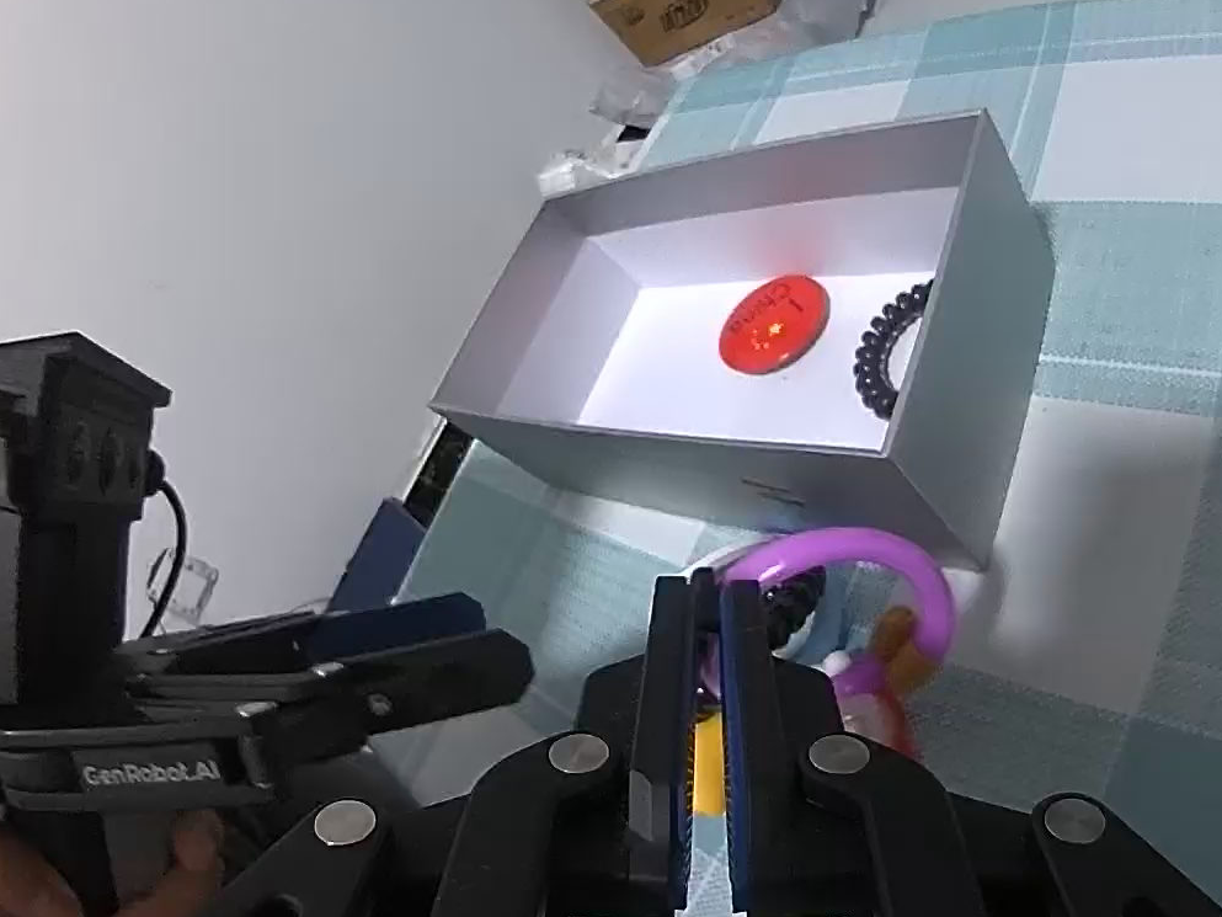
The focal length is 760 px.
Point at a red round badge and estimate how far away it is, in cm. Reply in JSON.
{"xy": [773, 325], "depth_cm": 25.5}
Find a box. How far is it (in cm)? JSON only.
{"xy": [588, 369], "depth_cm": 30.8}
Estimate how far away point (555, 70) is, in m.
1.151
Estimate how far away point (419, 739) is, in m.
0.264
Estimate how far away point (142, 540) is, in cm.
82.2
